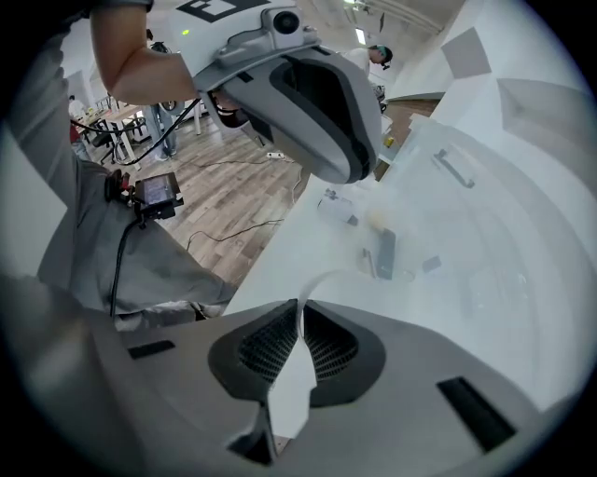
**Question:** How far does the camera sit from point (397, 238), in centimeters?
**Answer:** 38.8 centimeters

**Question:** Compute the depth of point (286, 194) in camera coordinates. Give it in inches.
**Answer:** 57.7 inches

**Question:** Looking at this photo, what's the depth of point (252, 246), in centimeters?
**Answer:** 109.6 centimeters

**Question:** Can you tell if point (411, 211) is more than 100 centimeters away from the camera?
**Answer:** No

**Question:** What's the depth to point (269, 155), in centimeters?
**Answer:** 175.9 centimeters

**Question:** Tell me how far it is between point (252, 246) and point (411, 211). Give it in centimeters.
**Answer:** 105.8 centimeters

